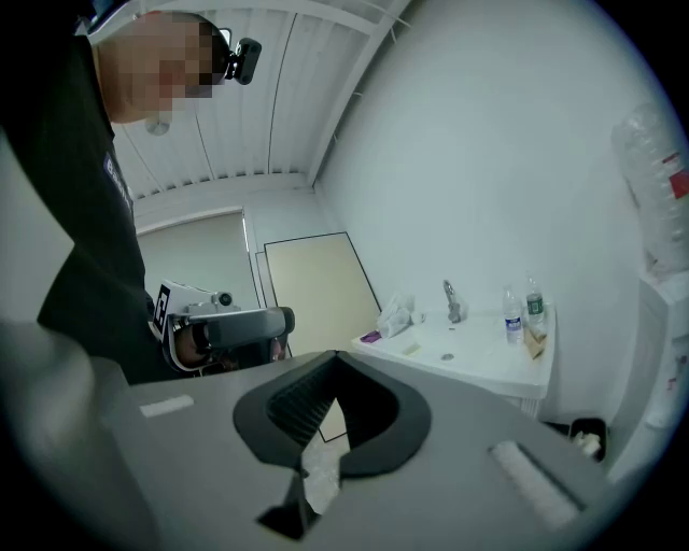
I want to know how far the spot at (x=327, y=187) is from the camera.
2.01 metres
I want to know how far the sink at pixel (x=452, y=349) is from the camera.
0.77 metres
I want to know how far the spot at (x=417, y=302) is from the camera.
1.13 metres
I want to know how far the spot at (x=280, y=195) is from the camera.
2.02 metres
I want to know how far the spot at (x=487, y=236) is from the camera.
0.64 metres
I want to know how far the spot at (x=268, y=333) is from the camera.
0.13 metres
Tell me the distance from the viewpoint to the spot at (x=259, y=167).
1.78 metres
